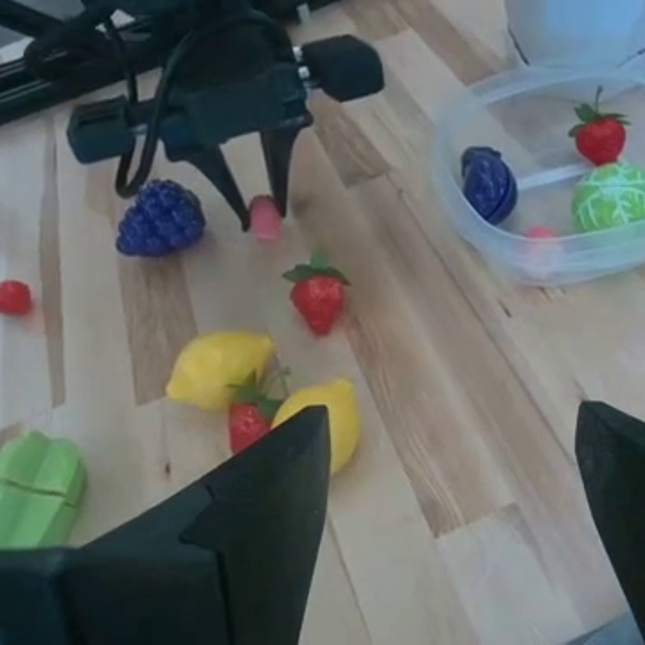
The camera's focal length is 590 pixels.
Need the left-right offset of the small pink fruit located at (263, 205) wrt the fingertips. (in centimeters) Roughly is fine.
Looks like 11 cm to the left.
Need the left-right offset of the red strawberry located at (318, 279) wrt the fingertips. (in centimeters) Roughly is fine.
Looks like 6 cm to the left.
Along the tool's pointing axis, how far past the tip is the small pink fruit located at (263, 205)? (in centimeters) Roughly is fine.
The small pink fruit located at (263, 205): 31 cm.
Would the gripper still be short of the red strawberry located at (318, 279) after advancing 50 cm in the direction it points?
no
